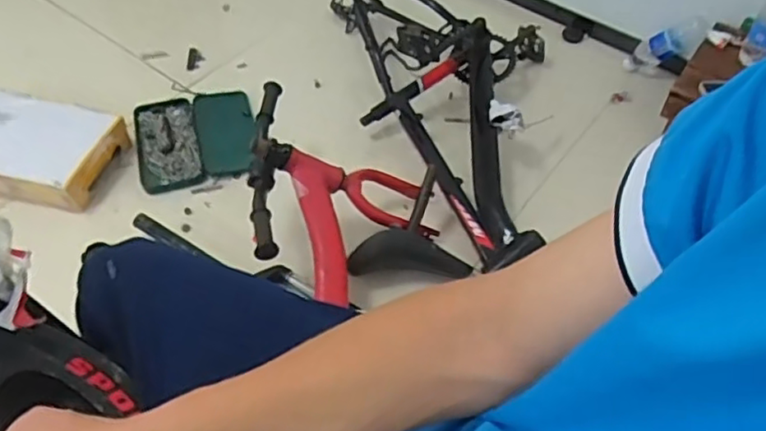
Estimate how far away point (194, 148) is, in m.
1.350
